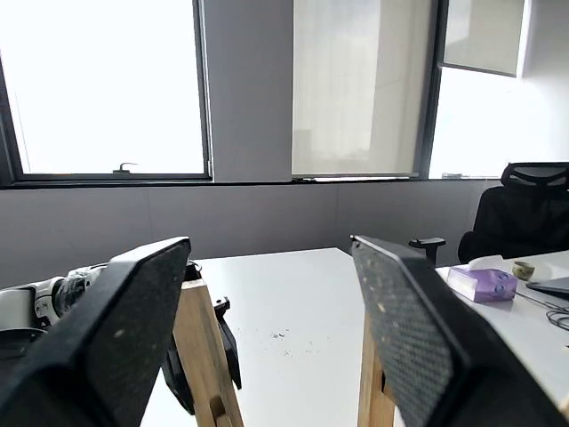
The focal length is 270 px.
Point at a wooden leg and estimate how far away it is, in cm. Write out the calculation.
Position in the image: (192, 349)
Endpoints: (182, 363), (223, 352)
Apparent size = √((223 - 182)² + (363 - 352)²) = 42 px
True size ≈ 3.1 cm
Depth = focal length · true size / apparent size = 270 · 3.1 / 42 = 19.9 cm
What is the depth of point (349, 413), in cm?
37.5
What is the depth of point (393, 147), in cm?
189.2
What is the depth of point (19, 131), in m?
1.254
